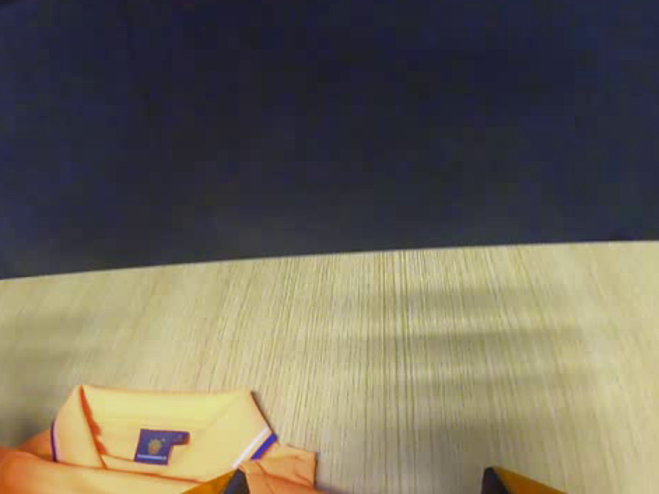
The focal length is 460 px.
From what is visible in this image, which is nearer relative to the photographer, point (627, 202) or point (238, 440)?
point (238, 440)

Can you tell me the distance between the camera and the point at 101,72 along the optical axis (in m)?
0.263

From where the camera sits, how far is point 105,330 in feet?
1.201

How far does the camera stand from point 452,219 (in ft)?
1.150

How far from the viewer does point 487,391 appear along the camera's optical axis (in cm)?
26.0

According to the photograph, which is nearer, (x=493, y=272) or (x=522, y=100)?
(x=522, y=100)

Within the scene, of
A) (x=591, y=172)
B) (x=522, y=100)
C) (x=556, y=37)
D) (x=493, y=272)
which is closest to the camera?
(x=556, y=37)

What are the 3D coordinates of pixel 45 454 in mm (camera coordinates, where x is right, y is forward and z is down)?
(-218, 254, 167)

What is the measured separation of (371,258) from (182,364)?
18.7 cm

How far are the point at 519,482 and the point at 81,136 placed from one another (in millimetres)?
371

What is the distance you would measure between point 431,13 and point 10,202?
422mm

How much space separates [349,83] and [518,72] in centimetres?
10.5

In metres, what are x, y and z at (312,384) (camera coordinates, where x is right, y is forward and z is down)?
(-0.012, 0.288, 0.104)

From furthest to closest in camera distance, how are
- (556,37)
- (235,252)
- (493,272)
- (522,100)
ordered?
(235,252)
(493,272)
(522,100)
(556,37)

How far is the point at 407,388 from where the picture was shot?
0.273 meters

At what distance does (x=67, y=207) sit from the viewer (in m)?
0.374

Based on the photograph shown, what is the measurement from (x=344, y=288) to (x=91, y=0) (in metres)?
0.313

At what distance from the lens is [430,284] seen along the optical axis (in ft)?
1.153

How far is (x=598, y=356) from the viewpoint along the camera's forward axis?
10.43 inches

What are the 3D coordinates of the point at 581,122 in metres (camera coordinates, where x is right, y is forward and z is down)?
(0.167, 0.259, -0.101)

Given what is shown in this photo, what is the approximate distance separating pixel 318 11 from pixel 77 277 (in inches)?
15.50

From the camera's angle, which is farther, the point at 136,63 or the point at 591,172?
the point at 591,172

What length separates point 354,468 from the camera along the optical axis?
0.753 feet
